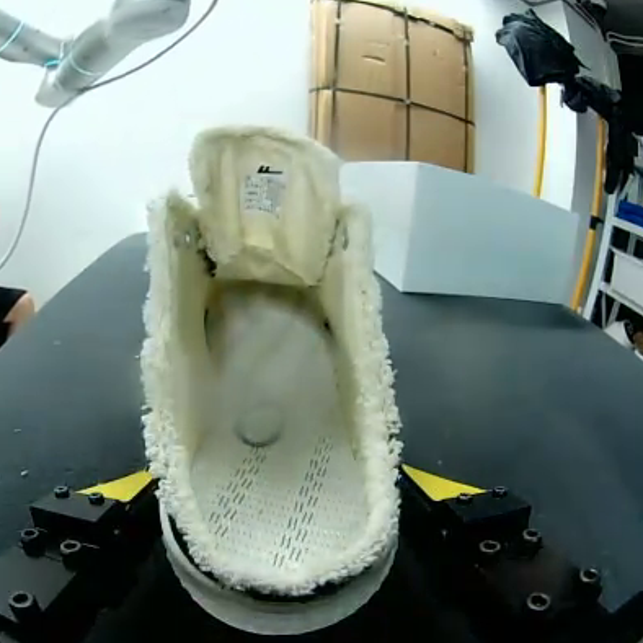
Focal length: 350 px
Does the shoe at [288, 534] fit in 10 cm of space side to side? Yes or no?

yes

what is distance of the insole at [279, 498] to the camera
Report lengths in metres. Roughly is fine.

I'd say 0.10 m.

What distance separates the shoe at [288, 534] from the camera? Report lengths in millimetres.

87 mm.

